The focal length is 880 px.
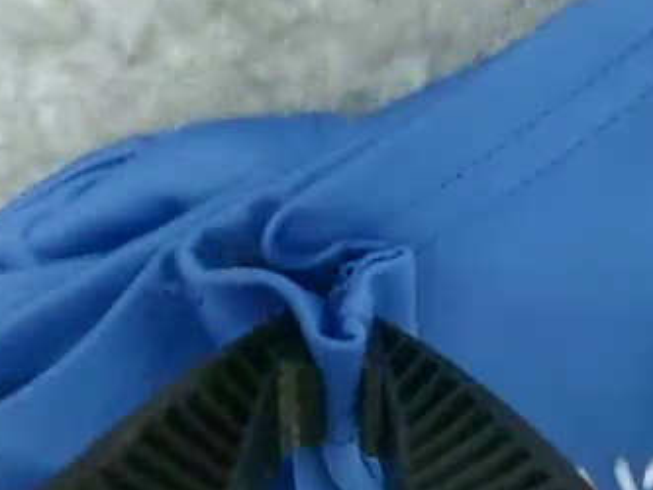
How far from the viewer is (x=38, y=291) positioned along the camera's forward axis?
0.14 metres

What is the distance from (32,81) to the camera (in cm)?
15.6

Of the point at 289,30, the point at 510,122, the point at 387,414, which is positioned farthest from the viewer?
the point at 289,30

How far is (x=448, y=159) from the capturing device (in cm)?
13.4

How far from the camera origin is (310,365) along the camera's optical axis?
0.12 meters

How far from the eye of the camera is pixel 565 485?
0.307 feet

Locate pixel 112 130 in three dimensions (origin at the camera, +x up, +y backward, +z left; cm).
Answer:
(2.0, -15.9, 3.8)

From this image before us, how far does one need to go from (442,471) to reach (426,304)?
0.148 ft

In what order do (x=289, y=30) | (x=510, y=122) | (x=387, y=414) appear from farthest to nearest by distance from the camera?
(x=289, y=30), (x=510, y=122), (x=387, y=414)

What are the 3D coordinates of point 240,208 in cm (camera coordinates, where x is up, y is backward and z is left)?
(0.6, -13.6, 1.3)

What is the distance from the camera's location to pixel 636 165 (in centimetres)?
13.4

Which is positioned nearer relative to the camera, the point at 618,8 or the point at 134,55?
the point at 618,8

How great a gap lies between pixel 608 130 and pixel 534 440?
0.06 m

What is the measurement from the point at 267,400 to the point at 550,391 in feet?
0.17

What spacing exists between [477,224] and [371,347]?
28 millimetres

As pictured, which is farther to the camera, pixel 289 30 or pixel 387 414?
pixel 289 30

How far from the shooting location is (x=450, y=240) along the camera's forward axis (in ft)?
0.45

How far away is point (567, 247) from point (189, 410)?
6.5 cm

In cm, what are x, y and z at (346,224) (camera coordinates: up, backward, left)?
(0.3, -13.6, -0.3)

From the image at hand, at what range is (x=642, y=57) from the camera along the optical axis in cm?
13.1

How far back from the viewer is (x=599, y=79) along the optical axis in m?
0.13

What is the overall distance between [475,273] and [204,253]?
42 mm
